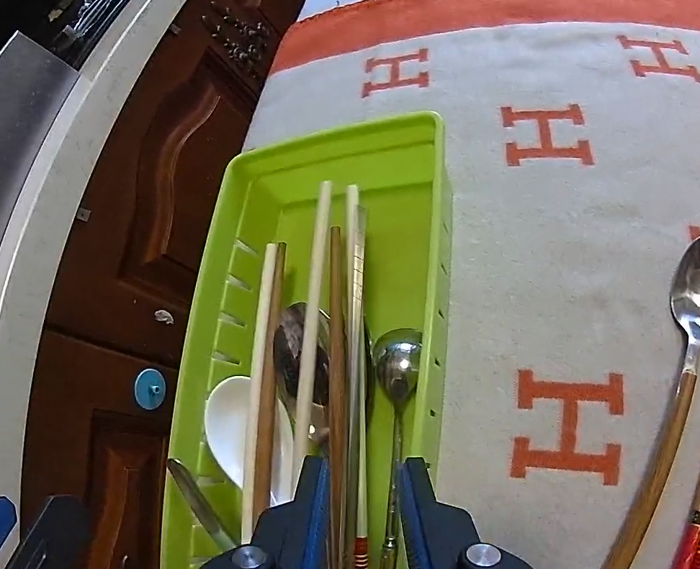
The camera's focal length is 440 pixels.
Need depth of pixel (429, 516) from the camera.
Approx. 8.5 cm

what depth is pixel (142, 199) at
Approx. 38.0 cm

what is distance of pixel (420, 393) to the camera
Approx. 14.2 cm

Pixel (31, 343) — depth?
Approx. 24.7 cm

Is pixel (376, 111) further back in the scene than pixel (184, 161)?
No

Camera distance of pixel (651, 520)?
Approx. 12.4 cm

